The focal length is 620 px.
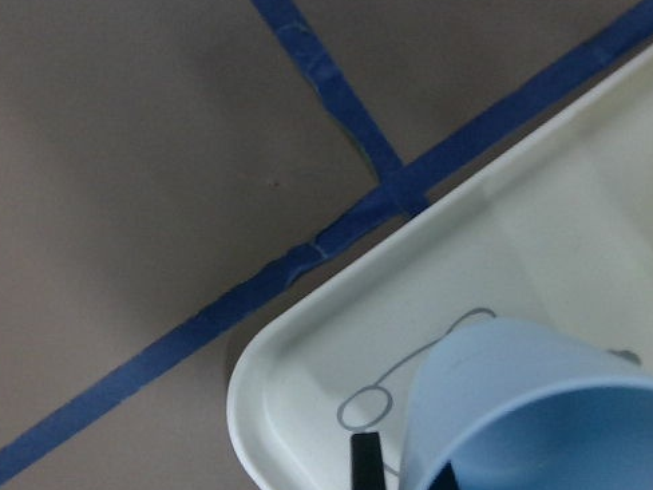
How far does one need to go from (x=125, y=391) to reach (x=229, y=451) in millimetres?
38

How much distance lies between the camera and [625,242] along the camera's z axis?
0.604 ft

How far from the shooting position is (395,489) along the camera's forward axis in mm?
195

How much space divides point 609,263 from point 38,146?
174 millimetres

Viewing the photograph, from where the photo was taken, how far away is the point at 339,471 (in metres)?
0.196

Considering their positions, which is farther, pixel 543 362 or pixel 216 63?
pixel 216 63

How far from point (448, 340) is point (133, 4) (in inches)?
5.29

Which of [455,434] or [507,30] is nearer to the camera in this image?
[455,434]

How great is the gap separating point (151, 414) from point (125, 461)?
0.018 meters

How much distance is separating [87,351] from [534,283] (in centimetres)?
13.9

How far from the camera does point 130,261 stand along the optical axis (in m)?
0.191

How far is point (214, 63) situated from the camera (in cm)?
18.3

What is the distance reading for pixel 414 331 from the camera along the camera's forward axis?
0.189 m

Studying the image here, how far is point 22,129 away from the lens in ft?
0.611

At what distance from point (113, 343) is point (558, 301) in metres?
0.138

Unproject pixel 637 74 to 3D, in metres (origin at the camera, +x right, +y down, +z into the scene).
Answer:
(0.090, -0.049, 0.177)

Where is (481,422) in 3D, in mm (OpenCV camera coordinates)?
(30, 35, 121)

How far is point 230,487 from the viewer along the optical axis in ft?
0.652

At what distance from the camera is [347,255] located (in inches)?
7.45

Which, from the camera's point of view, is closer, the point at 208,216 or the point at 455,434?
the point at 455,434

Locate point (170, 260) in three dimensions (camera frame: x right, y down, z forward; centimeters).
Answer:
(-4.7, 0.5, 19.0)
